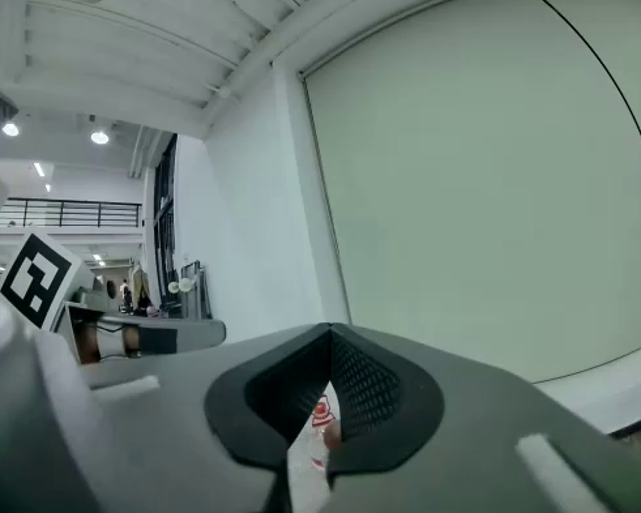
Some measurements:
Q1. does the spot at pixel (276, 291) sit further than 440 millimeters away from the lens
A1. Yes

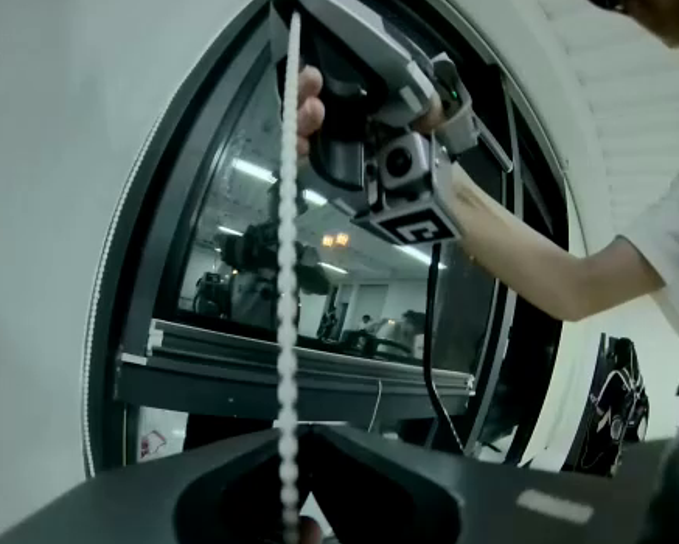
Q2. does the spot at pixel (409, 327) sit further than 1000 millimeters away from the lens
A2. No

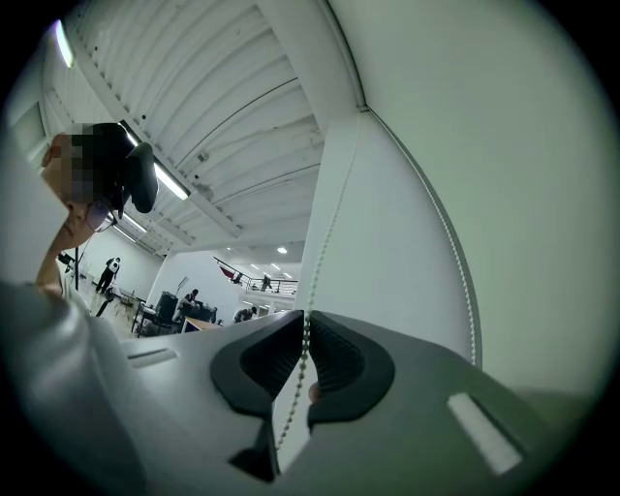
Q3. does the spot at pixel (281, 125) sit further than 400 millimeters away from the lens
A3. Yes

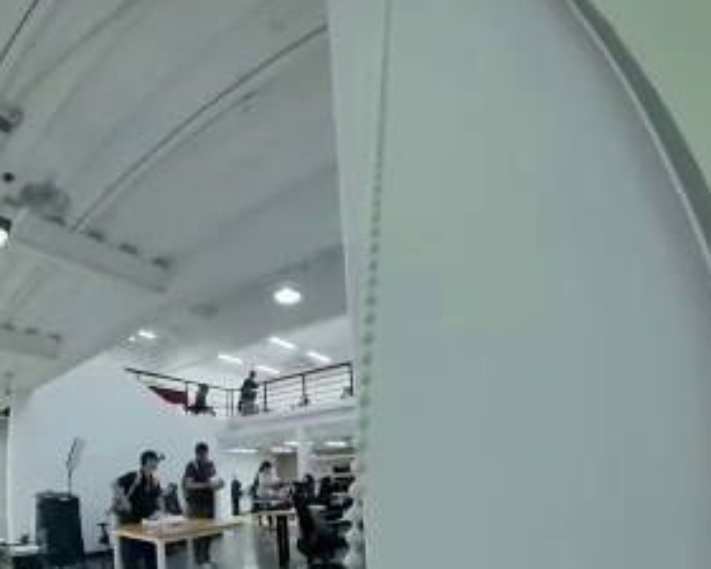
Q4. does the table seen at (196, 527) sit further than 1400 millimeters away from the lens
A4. Yes

